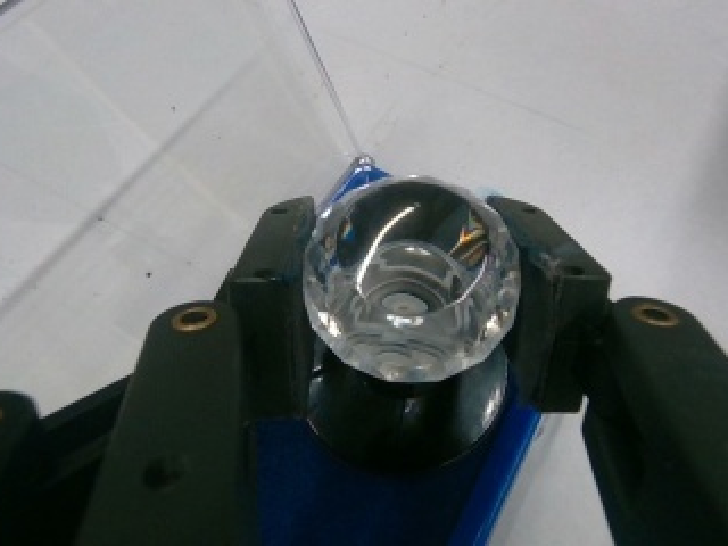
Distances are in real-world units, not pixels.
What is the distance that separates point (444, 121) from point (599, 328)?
0.130 m

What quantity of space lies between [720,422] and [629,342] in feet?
0.054

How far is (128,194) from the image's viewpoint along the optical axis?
17.8 centimetres

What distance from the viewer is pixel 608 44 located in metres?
0.208

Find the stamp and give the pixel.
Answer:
[410, 278]

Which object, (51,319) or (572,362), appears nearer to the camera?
(572,362)

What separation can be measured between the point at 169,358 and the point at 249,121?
0.471 feet

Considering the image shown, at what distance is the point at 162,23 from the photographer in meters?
0.219

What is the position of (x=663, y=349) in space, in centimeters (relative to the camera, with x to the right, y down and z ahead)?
(4.2, 1.1, 6.8)

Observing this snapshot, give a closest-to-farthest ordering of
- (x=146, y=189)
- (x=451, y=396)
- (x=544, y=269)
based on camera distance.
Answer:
(x=544, y=269) < (x=451, y=396) < (x=146, y=189)

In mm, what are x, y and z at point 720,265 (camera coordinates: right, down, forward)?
(118, -3, 160)

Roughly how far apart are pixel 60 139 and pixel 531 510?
0.205 metres

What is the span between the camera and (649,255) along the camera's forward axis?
162 millimetres

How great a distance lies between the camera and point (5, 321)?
157 mm

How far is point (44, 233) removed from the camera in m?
0.171

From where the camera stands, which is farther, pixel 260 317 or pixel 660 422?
pixel 260 317

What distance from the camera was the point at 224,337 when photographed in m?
0.073

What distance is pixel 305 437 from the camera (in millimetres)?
125
